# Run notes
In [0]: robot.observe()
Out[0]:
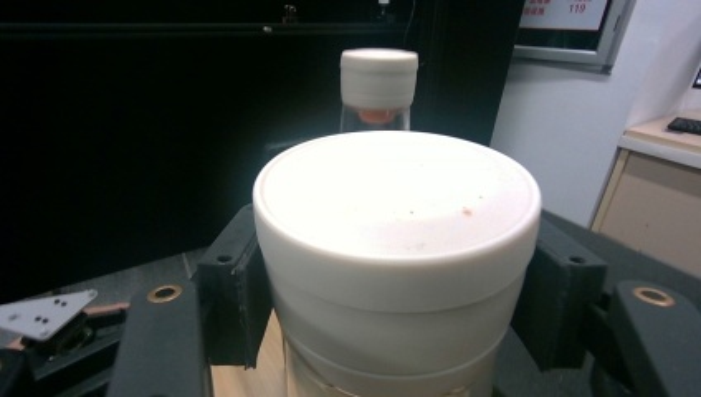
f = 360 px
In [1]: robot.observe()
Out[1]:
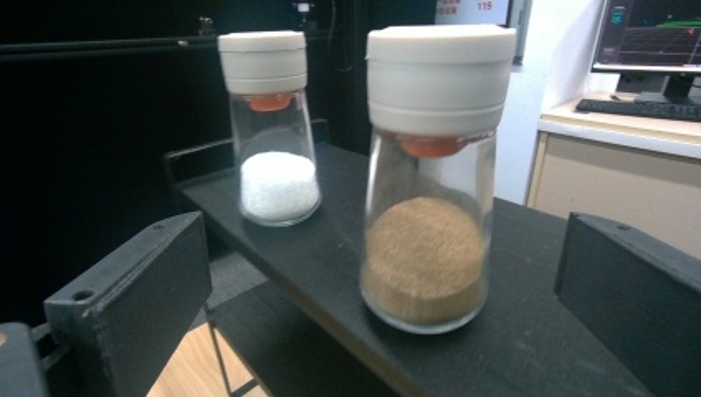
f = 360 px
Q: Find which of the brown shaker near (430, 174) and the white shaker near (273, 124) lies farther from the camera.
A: The white shaker.
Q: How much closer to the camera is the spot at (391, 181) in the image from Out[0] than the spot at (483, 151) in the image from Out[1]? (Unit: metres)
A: 0.07 m.
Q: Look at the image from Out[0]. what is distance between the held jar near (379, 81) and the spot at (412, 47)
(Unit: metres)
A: 1.42 m.
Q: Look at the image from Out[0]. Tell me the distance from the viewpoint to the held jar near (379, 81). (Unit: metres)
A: 0.24 m.
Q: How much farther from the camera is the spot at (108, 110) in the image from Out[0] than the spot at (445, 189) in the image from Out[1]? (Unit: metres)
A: 0.95 m.
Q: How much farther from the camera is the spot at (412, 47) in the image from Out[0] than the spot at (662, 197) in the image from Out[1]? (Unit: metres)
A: 0.39 m.
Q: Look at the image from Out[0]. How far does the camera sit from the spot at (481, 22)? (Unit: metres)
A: 1.32 m.
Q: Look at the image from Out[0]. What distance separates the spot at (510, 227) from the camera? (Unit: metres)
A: 0.06 m.
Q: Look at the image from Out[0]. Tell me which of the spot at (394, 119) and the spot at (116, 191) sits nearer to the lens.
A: The spot at (394, 119).
